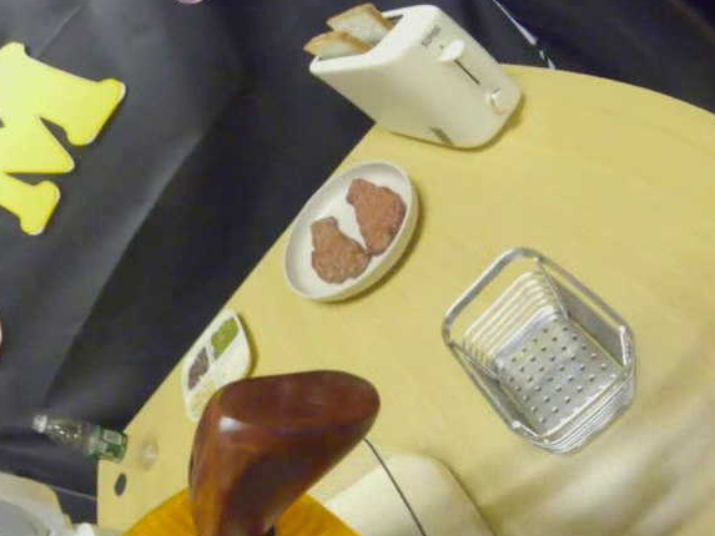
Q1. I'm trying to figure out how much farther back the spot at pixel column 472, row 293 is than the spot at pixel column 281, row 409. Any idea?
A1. Relative to the camera, the spot at pixel column 472, row 293 is deeper than the spot at pixel column 281, row 409 by 262mm.

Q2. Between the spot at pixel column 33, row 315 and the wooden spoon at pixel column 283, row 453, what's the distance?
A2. The straight-line distance between the spot at pixel column 33, row 315 and the wooden spoon at pixel column 283, row 453 is 808mm.

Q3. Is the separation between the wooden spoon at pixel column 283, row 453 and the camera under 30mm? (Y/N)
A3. N

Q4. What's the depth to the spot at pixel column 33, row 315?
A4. The depth of the spot at pixel column 33, row 315 is 591mm.

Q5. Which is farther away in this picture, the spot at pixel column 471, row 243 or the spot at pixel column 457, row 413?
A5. Seen from the camera, of the spot at pixel column 471, row 243 and the spot at pixel column 457, row 413 the further one is the spot at pixel column 471, row 243.

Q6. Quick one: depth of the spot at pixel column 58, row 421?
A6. The spot at pixel column 58, row 421 has a depth from the camera of 428mm.

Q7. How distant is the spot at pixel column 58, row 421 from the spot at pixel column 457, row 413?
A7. A straight line from the spot at pixel column 457, row 413 to the spot at pixel column 58, row 421 would be 549mm long.

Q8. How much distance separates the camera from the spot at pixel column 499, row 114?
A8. The spot at pixel column 499, row 114 lies at roughly 383mm from the camera.

